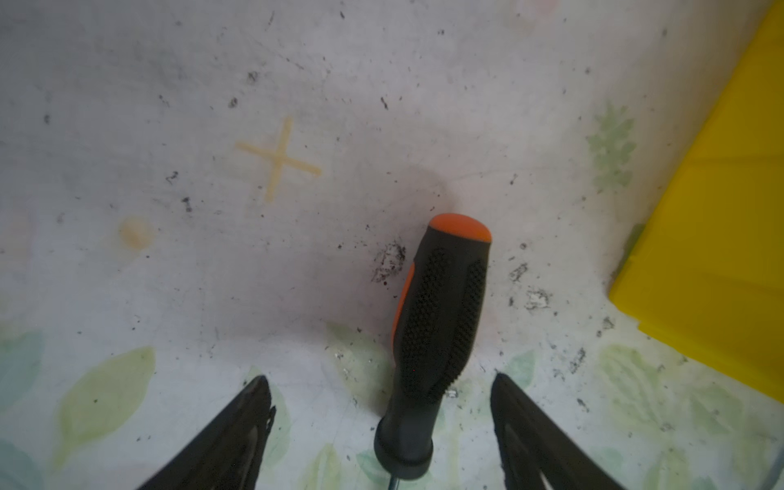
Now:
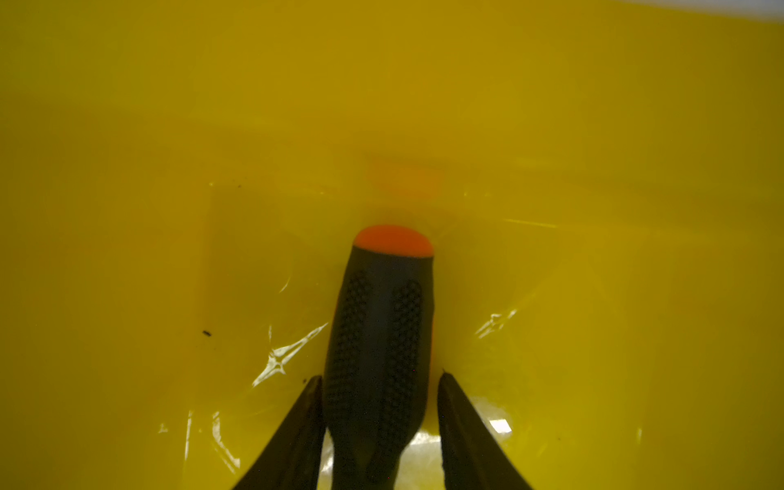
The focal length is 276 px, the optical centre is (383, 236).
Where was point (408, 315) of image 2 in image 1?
moved
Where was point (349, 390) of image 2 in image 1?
moved
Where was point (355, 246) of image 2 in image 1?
moved
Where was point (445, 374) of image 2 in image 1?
on the gripper
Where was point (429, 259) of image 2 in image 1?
moved
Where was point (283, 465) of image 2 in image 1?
on the gripper
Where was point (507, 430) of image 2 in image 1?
out of view
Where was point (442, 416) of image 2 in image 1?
on the gripper
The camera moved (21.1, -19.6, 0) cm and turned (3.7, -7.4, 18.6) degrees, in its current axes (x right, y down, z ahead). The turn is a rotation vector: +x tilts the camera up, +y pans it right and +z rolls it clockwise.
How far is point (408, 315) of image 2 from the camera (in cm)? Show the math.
Match in image 1: it moved, so can't triangulate
Depth by eye ~ 7.4 cm
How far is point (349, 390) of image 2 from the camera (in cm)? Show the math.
Match in image 1: it moved, so can't triangulate
Depth by eye ~ 7.4 cm
